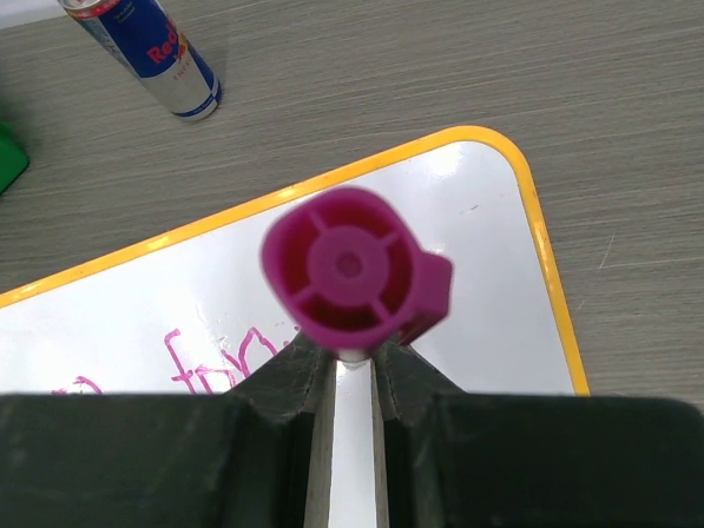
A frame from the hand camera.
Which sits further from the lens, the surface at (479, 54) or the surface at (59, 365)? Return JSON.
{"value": "surface at (479, 54)"}
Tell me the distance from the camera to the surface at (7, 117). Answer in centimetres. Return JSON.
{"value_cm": 47.4}
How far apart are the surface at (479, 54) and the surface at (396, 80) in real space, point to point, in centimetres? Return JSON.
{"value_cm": 6.9}
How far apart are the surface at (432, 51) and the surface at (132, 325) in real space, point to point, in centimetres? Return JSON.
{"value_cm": 31.9}
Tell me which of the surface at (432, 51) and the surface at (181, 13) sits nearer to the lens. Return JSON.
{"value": "surface at (432, 51)"}
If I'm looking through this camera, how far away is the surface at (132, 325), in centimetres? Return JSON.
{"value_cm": 19.2}
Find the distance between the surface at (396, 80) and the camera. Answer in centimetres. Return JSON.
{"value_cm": 38.1}
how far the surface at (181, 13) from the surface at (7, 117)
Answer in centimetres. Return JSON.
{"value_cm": 20.7}
